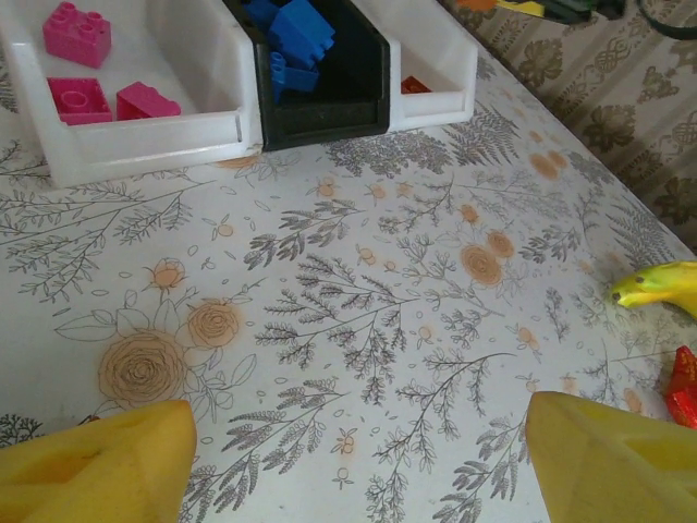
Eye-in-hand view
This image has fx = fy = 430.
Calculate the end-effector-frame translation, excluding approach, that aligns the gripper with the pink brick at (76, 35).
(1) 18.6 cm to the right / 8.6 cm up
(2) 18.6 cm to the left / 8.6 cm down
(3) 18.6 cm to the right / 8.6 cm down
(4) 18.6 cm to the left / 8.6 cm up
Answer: 4
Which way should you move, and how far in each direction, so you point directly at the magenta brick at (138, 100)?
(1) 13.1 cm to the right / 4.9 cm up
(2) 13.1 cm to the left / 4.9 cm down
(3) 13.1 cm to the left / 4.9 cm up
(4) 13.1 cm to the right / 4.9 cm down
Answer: 3
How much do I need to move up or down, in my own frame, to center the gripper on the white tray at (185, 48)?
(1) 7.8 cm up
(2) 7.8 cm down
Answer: 1
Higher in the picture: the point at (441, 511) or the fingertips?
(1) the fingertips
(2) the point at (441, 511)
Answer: 1
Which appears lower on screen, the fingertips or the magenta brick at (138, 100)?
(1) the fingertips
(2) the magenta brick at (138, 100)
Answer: 1
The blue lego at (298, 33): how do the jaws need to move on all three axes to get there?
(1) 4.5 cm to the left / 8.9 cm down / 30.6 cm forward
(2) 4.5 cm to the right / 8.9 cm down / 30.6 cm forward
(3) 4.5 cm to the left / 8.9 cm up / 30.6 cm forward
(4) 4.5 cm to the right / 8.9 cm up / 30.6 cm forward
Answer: 3
